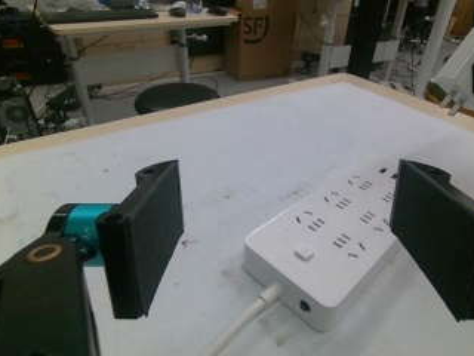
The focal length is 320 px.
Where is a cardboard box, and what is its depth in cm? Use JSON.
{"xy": [259, 36], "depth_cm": 258.9}
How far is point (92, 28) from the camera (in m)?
1.202
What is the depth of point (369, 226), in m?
0.276
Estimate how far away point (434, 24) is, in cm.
197.2
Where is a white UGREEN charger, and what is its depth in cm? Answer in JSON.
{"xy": [320, 249], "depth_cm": 25.0}
